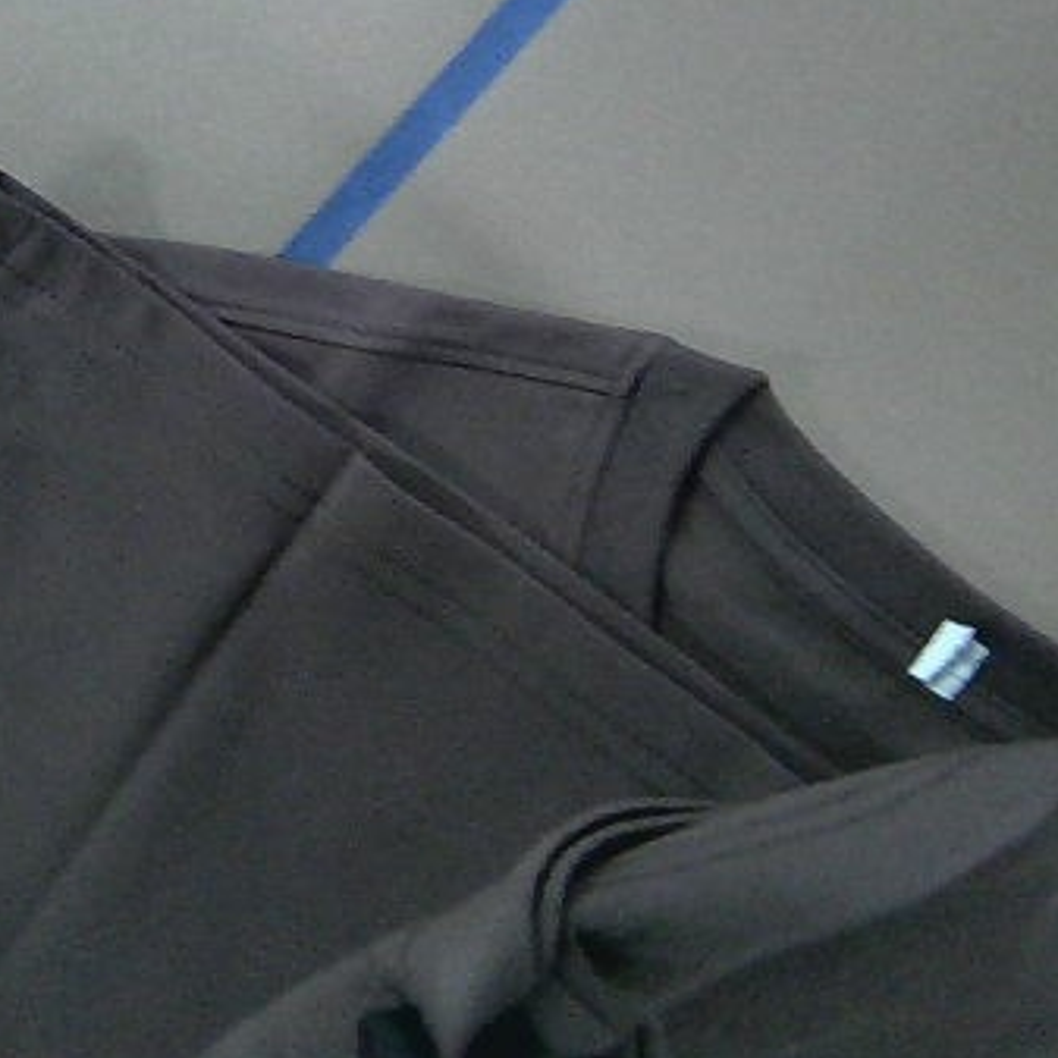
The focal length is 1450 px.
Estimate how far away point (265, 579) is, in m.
0.307
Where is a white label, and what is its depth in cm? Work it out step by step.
Pixel: (946, 660)
Edges: (927, 689), (976, 628)
Apparent size = sqrt((976 - 927)^2 + (689 - 628)^2) = 78 px
True size: about 1.5 cm
Distance = focal length * true size / apparent size = 1450 * 1.5 / 78 = 27.9 cm
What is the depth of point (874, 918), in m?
0.224
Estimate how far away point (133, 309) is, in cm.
31.4
